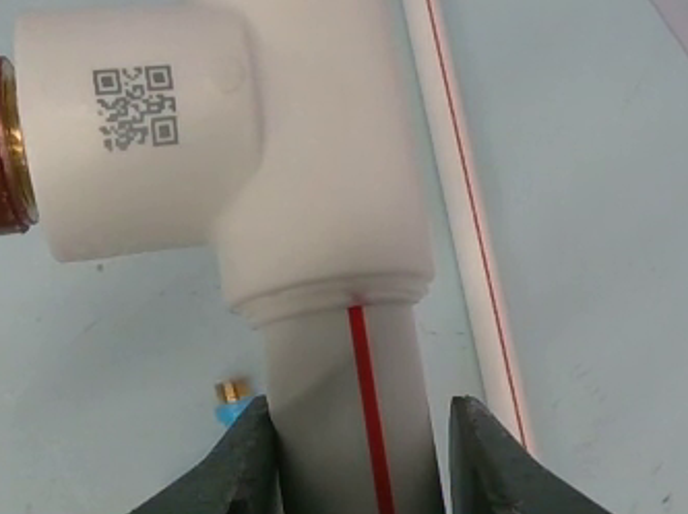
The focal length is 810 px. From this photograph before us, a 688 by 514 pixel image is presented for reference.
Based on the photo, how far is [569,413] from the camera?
0.546 m

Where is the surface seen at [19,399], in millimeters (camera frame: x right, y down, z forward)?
(-187, 83, 469)

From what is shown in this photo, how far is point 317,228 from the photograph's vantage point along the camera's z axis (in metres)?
0.121

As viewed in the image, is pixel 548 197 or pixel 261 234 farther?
pixel 548 197

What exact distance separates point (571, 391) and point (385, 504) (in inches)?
18.22

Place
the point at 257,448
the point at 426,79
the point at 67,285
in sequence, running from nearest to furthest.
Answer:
the point at 257,448 → the point at 67,285 → the point at 426,79

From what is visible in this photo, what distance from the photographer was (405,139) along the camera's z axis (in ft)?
0.441

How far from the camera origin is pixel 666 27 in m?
0.643

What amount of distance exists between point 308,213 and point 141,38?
0.116 ft

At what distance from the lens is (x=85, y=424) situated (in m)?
0.474

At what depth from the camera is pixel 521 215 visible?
0.575 m

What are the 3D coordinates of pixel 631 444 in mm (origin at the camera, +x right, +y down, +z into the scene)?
(202, 132, 550)

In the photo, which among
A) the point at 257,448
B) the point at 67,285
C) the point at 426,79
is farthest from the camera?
the point at 426,79

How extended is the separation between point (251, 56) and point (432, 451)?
6.7 cm

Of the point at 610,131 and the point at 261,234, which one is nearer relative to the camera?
the point at 261,234

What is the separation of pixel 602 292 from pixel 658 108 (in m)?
0.160

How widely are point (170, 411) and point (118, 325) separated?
61mm

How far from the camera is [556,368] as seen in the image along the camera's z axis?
552 millimetres

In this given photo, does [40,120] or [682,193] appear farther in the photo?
[682,193]

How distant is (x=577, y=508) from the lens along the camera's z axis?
0.090 m

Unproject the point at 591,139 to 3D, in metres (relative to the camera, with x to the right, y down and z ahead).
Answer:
(0.186, -0.088, 0.604)

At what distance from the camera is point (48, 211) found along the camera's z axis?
11.9 cm
